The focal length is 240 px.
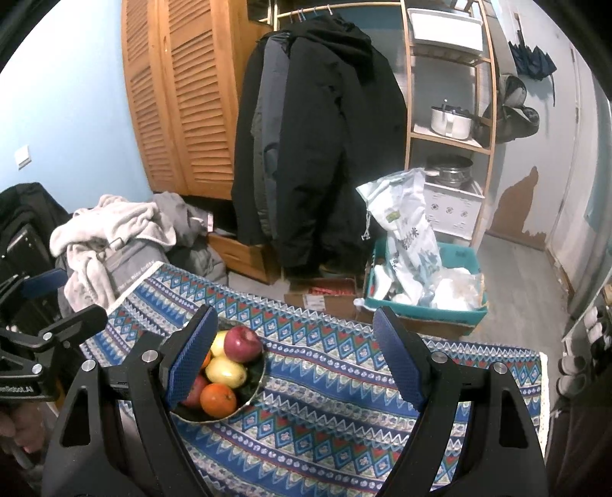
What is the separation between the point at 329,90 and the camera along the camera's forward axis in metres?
0.499

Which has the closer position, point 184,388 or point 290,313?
point 184,388

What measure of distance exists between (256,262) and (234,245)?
0.130 meters

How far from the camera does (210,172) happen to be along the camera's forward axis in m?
0.848

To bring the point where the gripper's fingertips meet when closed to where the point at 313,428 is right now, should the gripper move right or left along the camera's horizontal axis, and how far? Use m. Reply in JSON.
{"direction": "right", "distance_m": 0.028}

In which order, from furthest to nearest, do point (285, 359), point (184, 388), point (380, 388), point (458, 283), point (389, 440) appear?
1. point (458, 283)
2. point (285, 359)
3. point (380, 388)
4. point (389, 440)
5. point (184, 388)

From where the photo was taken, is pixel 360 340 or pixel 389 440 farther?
pixel 360 340

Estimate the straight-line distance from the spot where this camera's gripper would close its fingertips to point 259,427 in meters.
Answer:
0.322

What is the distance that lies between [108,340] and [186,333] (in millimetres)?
625

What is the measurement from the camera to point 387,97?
2.070 feet

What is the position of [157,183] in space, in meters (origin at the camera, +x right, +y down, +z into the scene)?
(-0.748, -0.345, 1.080)

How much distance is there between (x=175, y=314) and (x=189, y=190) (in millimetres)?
636

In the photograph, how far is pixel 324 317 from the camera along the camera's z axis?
477 mm

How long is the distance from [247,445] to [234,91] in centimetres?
87.3

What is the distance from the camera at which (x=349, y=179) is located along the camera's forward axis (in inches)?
23.45

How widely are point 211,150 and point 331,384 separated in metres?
0.825

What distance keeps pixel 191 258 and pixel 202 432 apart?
806 mm

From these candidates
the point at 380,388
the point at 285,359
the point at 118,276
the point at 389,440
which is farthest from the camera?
the point at 118,276

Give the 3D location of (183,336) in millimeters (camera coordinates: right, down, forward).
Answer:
(-45, 36, 83)

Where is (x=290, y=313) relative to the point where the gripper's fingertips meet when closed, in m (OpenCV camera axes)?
(-0.013, 0.109, 0.381)

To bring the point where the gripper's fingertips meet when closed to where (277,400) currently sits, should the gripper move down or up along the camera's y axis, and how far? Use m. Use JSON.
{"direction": "down", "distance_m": 0.228}

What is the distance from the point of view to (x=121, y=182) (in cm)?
98.1

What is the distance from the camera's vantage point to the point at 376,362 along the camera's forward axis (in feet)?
1.306

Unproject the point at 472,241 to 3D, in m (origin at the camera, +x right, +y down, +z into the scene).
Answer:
(0.603, -0.019, 0.643)

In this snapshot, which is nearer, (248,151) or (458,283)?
(458,283)

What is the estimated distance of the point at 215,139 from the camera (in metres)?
0.748

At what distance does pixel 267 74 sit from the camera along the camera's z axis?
523 millimetres
